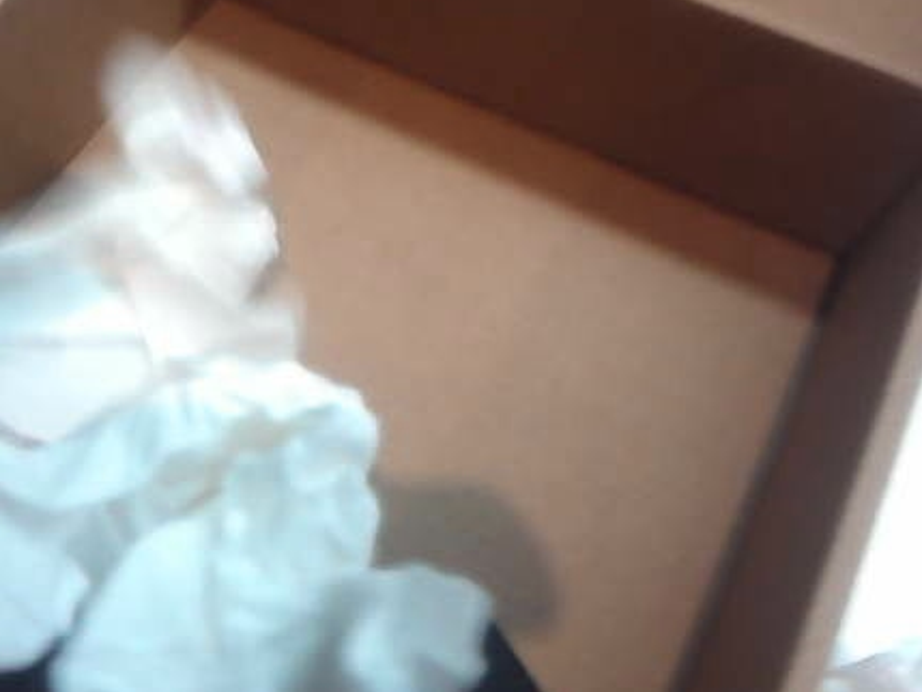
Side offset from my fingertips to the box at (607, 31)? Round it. 0.06 m right
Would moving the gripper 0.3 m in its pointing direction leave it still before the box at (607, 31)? no
